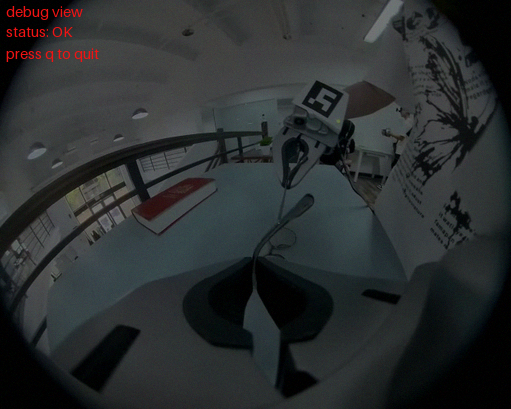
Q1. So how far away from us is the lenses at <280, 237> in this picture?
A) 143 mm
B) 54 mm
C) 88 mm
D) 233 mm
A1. D

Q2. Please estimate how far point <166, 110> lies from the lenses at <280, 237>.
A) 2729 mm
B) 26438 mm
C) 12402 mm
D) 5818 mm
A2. D

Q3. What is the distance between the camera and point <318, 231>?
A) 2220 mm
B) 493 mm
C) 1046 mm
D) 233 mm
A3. D

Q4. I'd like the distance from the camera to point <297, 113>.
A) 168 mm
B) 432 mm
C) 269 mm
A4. A

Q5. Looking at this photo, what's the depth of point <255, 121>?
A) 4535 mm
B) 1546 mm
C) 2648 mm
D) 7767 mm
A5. A

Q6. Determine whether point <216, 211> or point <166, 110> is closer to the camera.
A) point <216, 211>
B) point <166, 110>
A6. A

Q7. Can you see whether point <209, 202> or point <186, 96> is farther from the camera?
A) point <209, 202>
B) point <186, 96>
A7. B

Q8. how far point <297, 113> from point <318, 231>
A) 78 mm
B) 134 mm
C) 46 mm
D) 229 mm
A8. D

